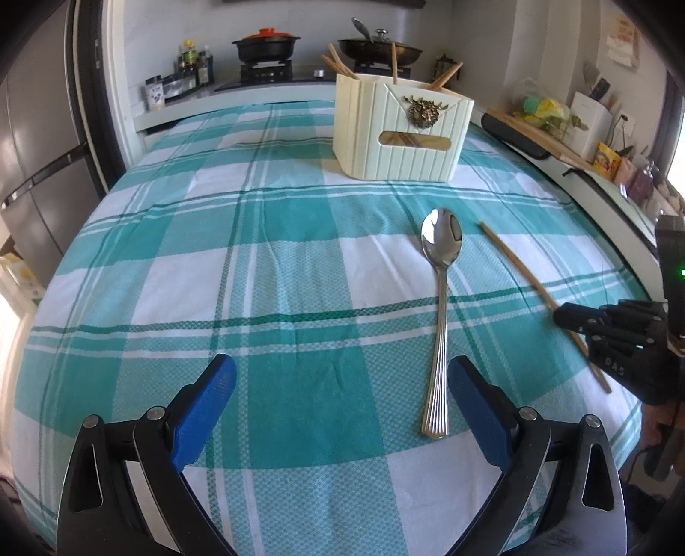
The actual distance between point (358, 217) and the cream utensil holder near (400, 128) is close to 12.1 centimetres.
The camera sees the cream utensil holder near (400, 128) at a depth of 25.7 centimetres.
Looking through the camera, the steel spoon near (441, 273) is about 20.6 centimetres away.
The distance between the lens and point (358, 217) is 25.3 centimetres.
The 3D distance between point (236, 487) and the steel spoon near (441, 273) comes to 20.8 centimetres.
